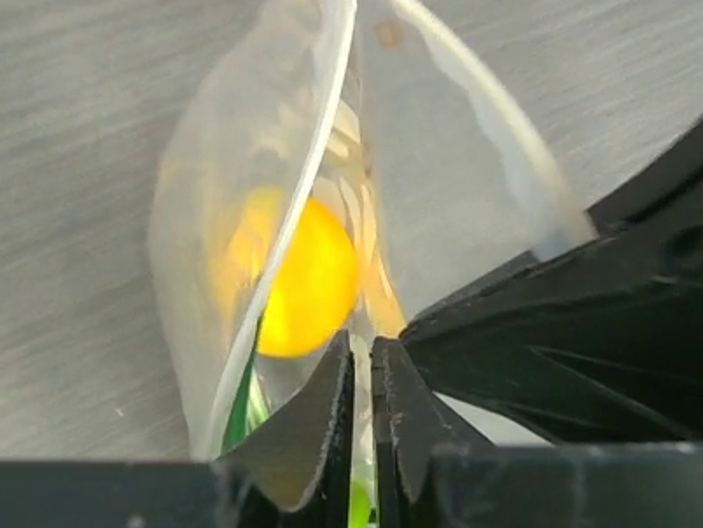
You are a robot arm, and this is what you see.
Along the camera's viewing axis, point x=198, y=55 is 39.3 cm out.
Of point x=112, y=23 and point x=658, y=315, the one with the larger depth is point x=112, y=23.
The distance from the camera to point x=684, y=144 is 10.9 cm.
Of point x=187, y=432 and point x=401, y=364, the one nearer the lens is point x=401, y=364.
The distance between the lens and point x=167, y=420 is 36.8 cm.
